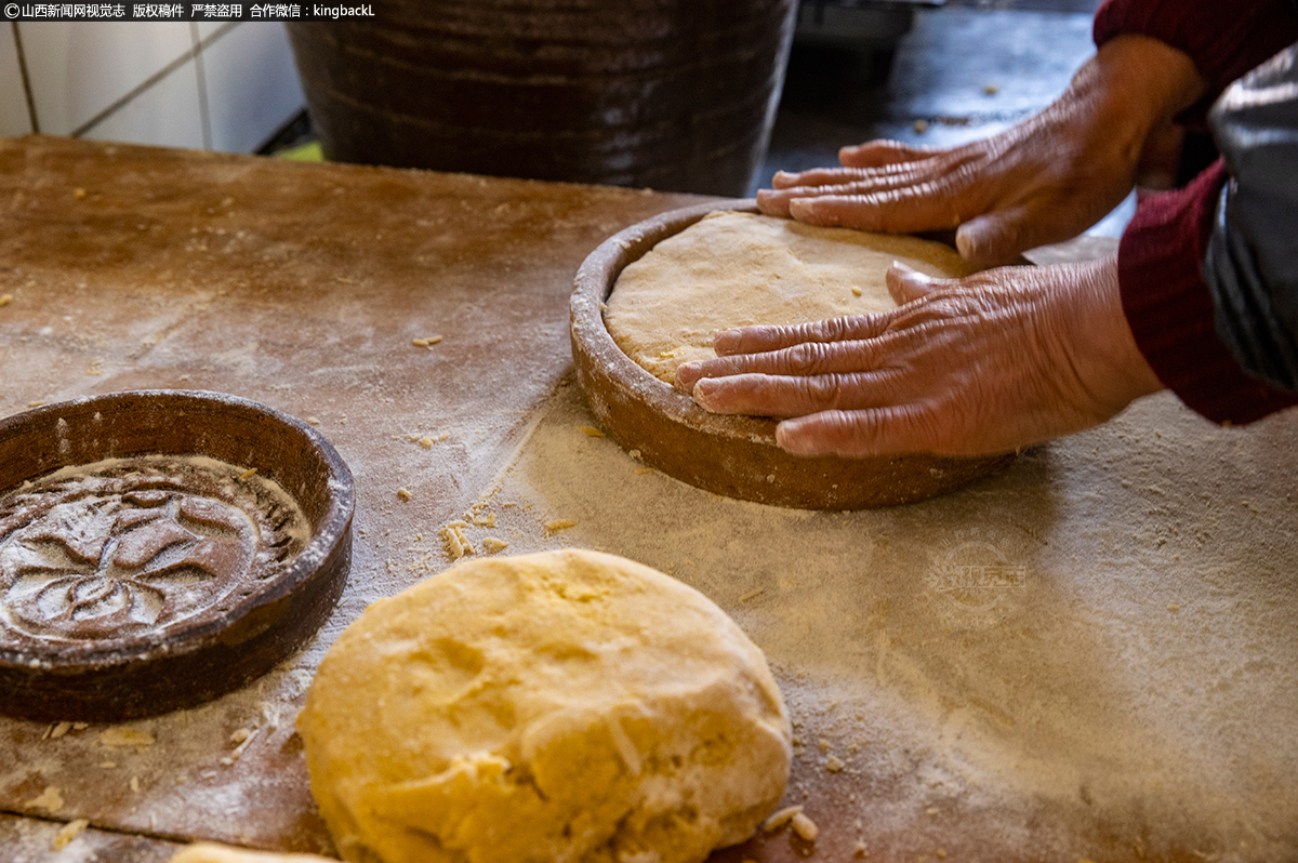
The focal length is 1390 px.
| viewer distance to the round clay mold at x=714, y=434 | 53.4 cm. |
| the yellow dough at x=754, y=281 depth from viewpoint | 60.4 cm. |
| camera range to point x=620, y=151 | 85.6 cm. |
